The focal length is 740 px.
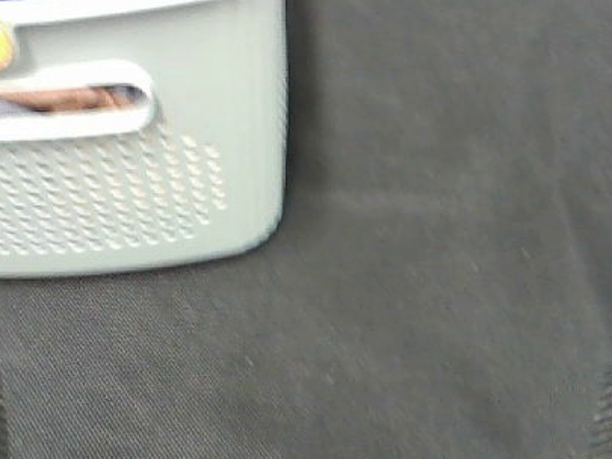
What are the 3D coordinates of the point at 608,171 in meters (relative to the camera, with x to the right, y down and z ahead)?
(0.202, -0.039, 0.501)

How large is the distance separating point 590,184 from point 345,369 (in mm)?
214

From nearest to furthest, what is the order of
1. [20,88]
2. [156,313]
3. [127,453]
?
[20,88], [127,453], [156,313]

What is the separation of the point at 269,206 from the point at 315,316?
0.07m

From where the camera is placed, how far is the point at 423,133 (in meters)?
0.53

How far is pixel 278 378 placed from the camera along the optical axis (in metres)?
0.41

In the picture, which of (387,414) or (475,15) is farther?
(475,15)

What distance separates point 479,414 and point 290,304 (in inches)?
4.74

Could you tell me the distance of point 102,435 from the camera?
385 millimetres

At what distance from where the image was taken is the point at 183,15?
1.014 ft

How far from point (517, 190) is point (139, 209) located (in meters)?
0.24

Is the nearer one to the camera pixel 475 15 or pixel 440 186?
pixel 440 186

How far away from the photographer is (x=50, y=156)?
359 millimetres

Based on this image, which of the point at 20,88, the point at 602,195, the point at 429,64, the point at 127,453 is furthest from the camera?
the point at 429,64

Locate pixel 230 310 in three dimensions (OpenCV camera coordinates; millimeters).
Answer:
(-44, 47, 432)

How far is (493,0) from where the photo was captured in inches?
24.70

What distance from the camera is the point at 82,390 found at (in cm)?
40.1

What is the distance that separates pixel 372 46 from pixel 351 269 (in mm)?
222

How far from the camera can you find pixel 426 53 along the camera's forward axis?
0.58 meters

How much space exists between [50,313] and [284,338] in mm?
136

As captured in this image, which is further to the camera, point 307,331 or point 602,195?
point 602,195

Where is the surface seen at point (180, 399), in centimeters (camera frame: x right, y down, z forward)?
(-6.6, 9.0, 39.7)

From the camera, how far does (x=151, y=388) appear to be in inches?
15.80
